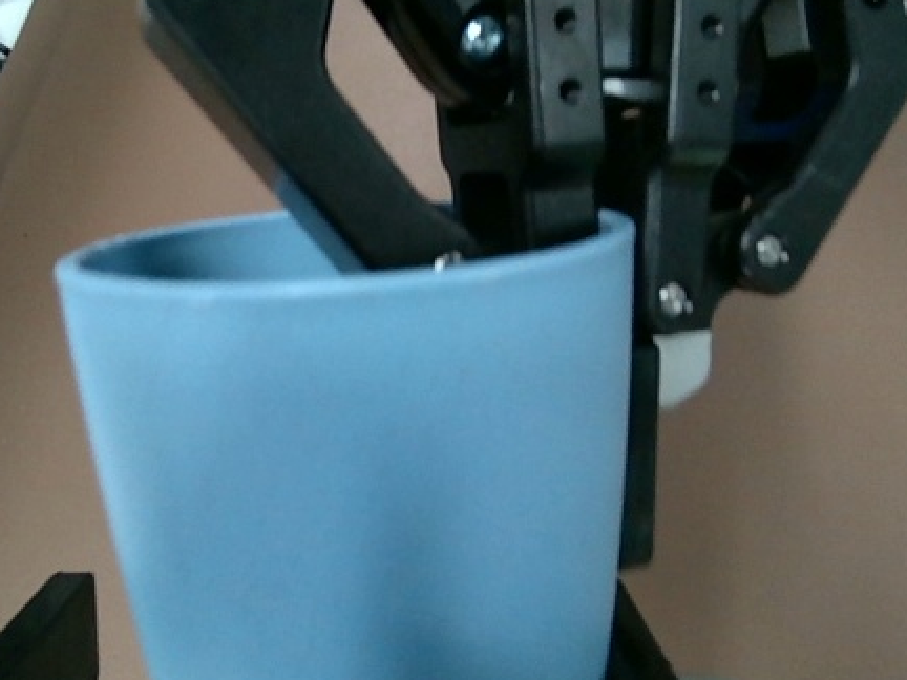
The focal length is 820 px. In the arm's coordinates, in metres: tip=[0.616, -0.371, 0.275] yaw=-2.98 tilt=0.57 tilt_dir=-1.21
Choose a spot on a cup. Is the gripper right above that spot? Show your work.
Cup: at (357, 469)
Spot straight below the gripper: (339, 591)
Offset right in the picture ≈ 0.017 m
Offset up in the picture ≈ 0.004 m
Picture right, in the arm's axes = (cos(yaw), sin(yaw)) = (cos(-2.98), sin(-2.98)) = (-0.987, -0.161)
Picture up, in the arm's axes = (-sin(yaw), cos(yaw)) = (0.161, -0.987)
Move = offset right × picture right + offset up × picture up = 0.017 × (-0.987, -0.161) + 0.004 × (0.161, -0.987) = (-0.016, -0.007) m
Target = tip + move = (0.616, -0.371) + (-0.016, -0.007) = (0.600, -0.378) m
Length of the move = √((-0.016)² + (-0.007)²) = 0.017 m
Lined up (within 0.02 m)? 0.017 < 0.02, so yes
